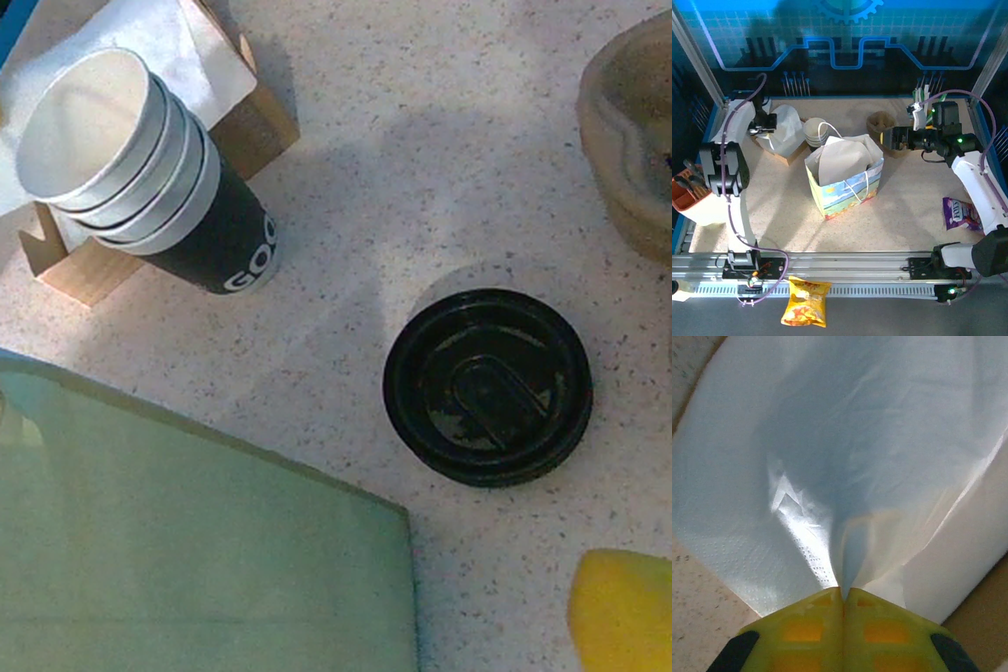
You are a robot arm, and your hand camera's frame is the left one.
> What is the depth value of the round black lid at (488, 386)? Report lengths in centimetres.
Approximately 32.3 centimetres.
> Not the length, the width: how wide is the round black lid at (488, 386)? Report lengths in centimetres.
It measures about 9.0 centimetres.
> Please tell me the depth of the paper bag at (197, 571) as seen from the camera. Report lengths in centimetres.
The camera is 18.3 centimetres from the paper bag at (197, 571).
